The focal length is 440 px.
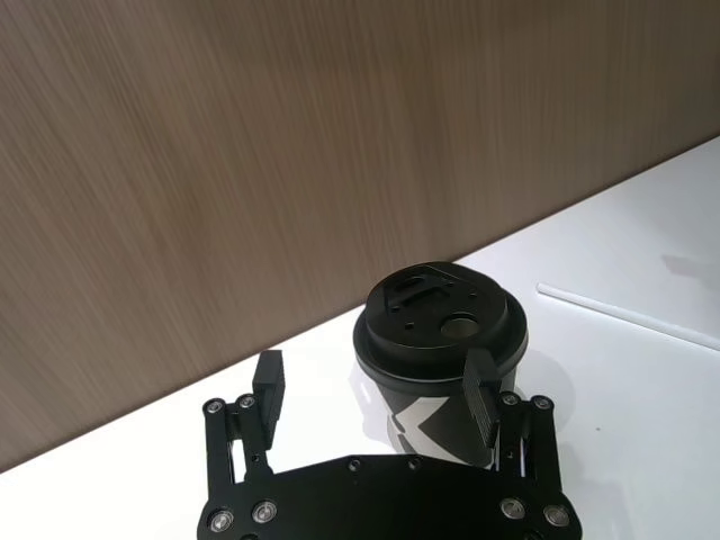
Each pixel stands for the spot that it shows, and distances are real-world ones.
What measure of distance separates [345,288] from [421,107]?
179mm

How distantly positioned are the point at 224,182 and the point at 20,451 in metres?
0.267

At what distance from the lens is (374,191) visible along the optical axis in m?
0.401

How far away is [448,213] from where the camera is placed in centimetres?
44.7

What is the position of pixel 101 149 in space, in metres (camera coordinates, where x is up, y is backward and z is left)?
(0.083, -0.298, 0.174)

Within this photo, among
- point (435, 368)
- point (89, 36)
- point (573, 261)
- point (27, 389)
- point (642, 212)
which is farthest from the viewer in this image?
point (642, 212)

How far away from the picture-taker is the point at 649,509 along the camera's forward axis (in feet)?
0.720

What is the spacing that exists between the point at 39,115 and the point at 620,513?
403mm

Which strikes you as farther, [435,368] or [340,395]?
[340,395]

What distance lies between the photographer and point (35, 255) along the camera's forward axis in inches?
11.97

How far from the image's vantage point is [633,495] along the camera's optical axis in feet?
0.742

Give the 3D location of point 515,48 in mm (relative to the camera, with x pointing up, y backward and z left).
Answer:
(207, -407, -145)

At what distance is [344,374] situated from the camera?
14.18 inches

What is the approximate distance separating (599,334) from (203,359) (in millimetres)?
324

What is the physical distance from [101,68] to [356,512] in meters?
0.305

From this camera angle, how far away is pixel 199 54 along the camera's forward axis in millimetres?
302

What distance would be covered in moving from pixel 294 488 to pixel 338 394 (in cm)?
23.2

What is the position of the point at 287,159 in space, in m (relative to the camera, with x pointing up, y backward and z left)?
(0.091, -0.355, 0.057)

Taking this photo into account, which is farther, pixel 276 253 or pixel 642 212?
pixel 642 212

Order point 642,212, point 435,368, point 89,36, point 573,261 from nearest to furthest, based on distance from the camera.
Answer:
point 435,368
point 89,36
point 573,261
point 642,212

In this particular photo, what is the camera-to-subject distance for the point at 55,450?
13.73 inches

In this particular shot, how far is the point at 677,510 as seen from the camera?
0.714 ft

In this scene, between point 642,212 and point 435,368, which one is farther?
point 642,212
